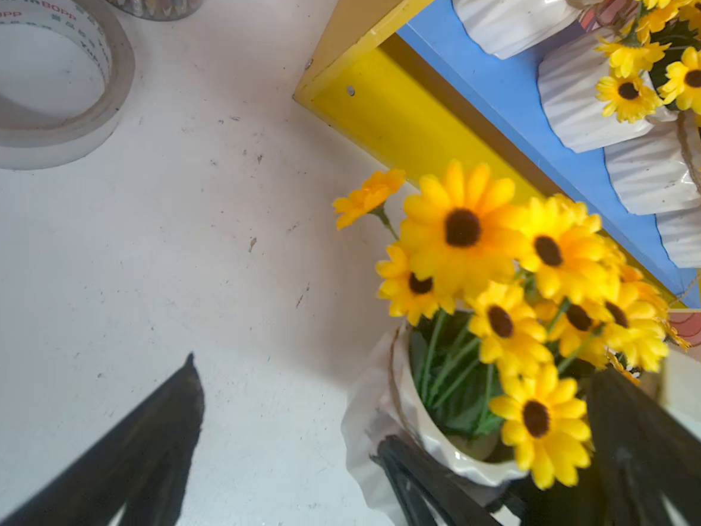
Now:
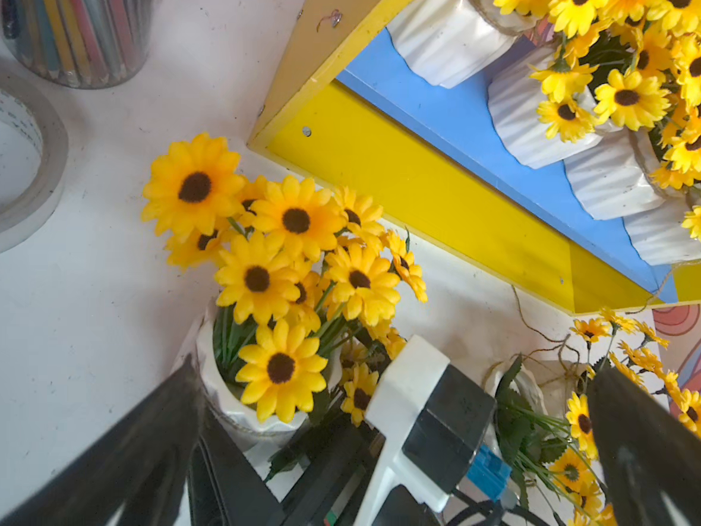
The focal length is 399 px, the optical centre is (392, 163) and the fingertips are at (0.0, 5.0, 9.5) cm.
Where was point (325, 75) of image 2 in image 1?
[386, 28]
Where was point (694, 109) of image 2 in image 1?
out of view
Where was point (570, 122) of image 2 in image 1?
[630, 101]
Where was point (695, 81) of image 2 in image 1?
out of view
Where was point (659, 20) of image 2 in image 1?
out of view
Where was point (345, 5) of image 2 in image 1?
out of view
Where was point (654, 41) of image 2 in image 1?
out of view
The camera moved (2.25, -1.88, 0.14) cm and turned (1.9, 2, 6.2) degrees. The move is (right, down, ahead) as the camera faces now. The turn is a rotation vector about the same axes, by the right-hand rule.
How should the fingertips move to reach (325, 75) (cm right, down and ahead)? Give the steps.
Same point in image 1: (386, 28)
Lens distortion: small
Corrected for the turn = (386, 28) rotated by (-1.9, -2, -6.2) degrees = (359, 45)
Shift in x = 359 - 325 = 34 px
Pixels from centre = 359 - 392 = -33 px
Depth = (focal length × move right - pixels from centre × move ahead) / shift = (399 × 2.25 - (-33) × 0.14) / 34 = (897.75 - (-4.62)) / 34 = 902.37 / 34 = 26.5 cm
Right of the camera ≈ -4.4 cm
Down from the camera ≈ -5.5 cm
From the fingertips = (right, down, depth) - fingertips = (-4.4, -5.5, 26.5) - (0.0, 5.0, 9.5) = (-4.4, -10.5, 17.0) cm
Between the fingers? no
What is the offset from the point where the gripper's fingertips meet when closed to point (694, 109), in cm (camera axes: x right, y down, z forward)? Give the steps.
Same point in image 1: out of view, so can't triangulate
Estimated depth ≈ 25.8 cm
Right of the camera ≈ 19.5 cm
Down from the camera ≈ -3.3 cm
From the fingertips = (right, down, depth) - fingertips = (19.5, -3.3, 25.8) - (0.0, 5.0, 9.5) = (19.5, -8.3, 16.3) cm
Between the fingers? no
